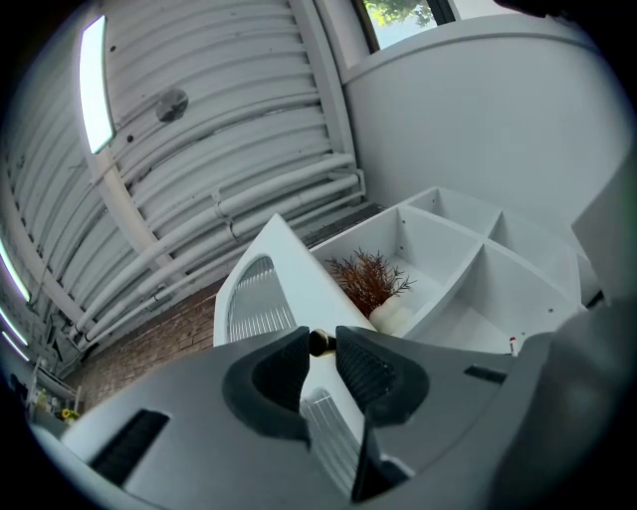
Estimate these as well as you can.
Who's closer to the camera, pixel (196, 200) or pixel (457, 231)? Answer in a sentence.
Depth-wise, of pixel (196, 200) and pixel (457, 231), the nearer is pixel (457, 231).
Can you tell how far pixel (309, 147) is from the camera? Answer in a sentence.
The picture puts pixel (309, 147) at a depth of 117.1 cm.
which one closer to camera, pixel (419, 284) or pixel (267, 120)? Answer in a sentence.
Checking pixel (419, 284) against pixel (267, 120), the one with less depth is pixel (419, 284).
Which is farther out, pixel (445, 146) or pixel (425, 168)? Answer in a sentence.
Comparing how far pixel (445, 146) and pixel (425, 168) are from the camera, the farther is pixel (425, 168).
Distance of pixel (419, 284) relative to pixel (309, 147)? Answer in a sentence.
The segment joining pixel (309, 147) and pixel (419, 284) has a length of 132.8 cm.
